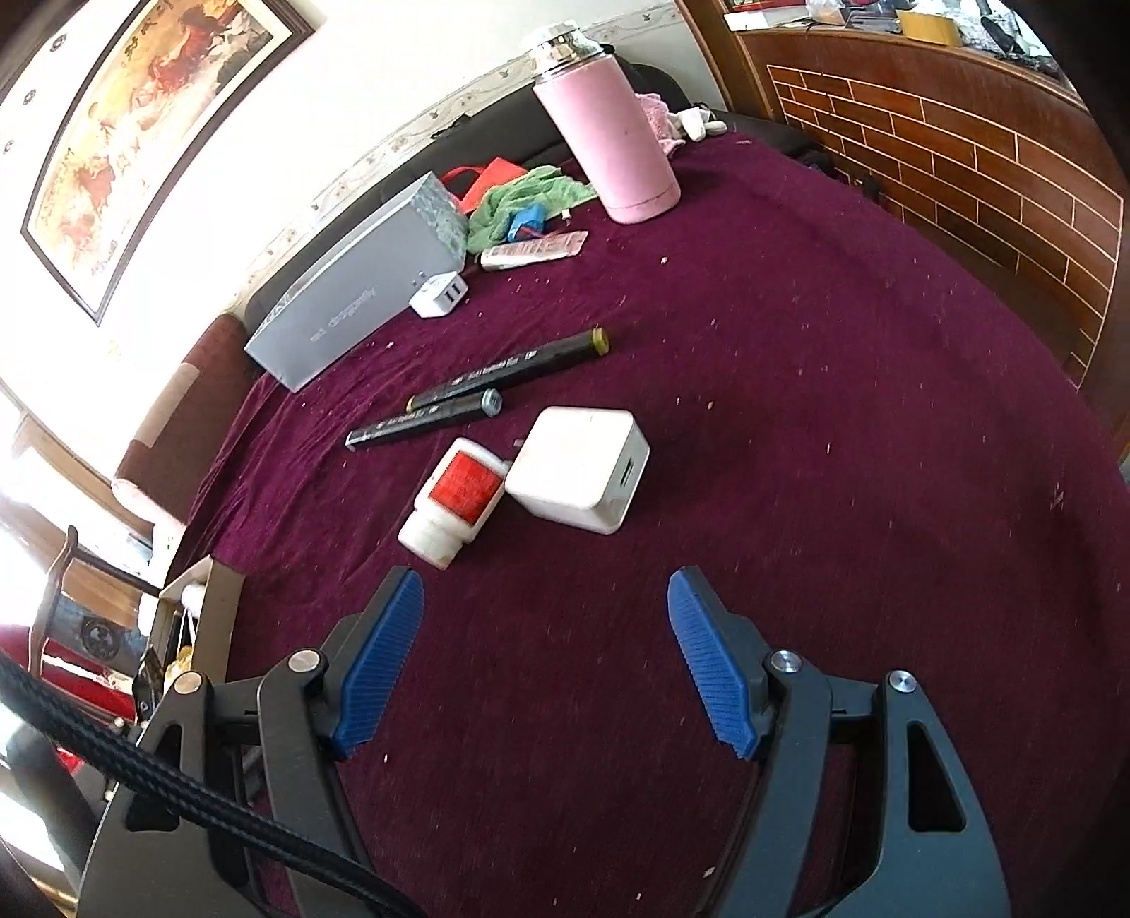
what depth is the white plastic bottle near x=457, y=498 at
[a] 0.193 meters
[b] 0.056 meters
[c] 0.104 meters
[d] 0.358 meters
[a] 0.193 meters
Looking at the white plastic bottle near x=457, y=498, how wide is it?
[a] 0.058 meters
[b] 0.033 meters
[b] 0.033 meters
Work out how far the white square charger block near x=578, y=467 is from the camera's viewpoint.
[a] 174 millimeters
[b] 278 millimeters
[a] 174 millimeters
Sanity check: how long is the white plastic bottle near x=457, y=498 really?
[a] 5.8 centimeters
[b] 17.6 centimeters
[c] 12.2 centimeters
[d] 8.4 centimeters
[a] 5.8 centimeters
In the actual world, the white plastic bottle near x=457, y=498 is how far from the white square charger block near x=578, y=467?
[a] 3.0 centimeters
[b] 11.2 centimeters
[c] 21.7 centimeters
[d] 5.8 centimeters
[d] 5.8 centimeters
